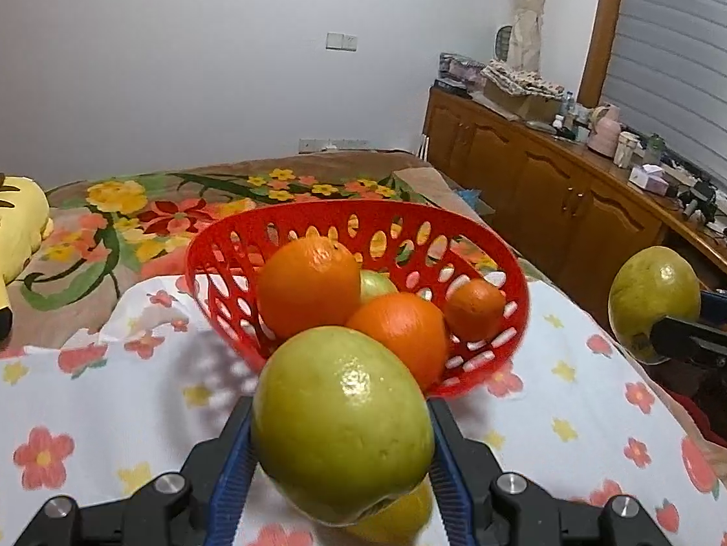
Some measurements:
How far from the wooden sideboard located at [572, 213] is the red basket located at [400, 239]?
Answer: ~133.6 cm
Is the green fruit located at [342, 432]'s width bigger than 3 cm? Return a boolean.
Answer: True
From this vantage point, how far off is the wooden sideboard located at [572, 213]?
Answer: ~135.8 cm
